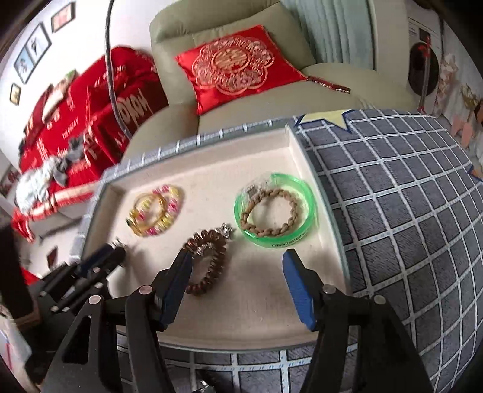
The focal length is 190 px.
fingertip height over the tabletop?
1.3 inches

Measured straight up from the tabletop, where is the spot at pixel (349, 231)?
0.0 inches

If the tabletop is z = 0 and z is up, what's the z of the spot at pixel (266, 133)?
1.1 inches

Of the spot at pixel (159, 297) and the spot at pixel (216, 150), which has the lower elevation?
the spot at pixel (216, 150)

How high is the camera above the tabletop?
6.1 inches

